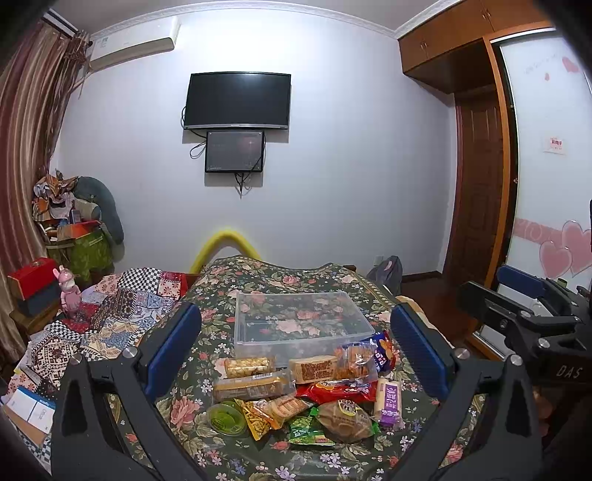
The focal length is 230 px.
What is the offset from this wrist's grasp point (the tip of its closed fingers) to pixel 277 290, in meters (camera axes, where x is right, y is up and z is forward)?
(-0.057, -0.121, 0.543)

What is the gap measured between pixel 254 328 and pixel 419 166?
6.518 feet

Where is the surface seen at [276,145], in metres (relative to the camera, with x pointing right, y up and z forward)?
(-0.141, 0.659, 1.501)

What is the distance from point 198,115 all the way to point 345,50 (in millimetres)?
1308

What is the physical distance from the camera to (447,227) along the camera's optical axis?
199.9 centimetres

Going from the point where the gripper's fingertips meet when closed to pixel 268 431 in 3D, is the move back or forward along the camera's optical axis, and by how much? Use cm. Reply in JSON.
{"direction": "forward", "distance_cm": 8.6}

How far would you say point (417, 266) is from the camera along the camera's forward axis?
2080mm

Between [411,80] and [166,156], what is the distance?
7.269ft

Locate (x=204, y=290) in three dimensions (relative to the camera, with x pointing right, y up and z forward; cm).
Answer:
(-28.6, -15.9, 65.3)

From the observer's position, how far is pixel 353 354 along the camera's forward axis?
31.5cm

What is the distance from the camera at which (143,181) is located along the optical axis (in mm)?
1340

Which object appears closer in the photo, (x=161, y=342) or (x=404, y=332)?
(x=161, y=342)

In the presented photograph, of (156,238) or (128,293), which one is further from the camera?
(156,238)

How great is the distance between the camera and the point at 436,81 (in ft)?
4.893

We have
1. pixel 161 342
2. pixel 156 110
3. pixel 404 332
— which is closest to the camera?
pixel 161 342

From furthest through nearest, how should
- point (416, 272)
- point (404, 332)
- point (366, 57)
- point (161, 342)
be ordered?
point (416, 272) → point (366, 57) → point (404, 332) → point (161, 342)

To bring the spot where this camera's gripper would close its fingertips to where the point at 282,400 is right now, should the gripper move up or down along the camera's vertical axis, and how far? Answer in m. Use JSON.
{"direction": "down", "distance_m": 0.189}

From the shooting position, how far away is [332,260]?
5.996 ft

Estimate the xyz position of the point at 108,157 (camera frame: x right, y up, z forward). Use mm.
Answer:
(-1439, 628, 1209)

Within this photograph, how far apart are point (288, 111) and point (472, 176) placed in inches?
68.88

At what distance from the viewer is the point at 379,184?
1.743m

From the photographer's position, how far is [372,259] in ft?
6.293

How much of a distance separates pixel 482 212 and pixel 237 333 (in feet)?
7.076

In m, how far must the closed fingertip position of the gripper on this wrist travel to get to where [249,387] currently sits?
0.243

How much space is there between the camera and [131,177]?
4.281 ft

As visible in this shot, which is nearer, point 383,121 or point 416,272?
point 383,121

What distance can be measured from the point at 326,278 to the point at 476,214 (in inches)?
69.62
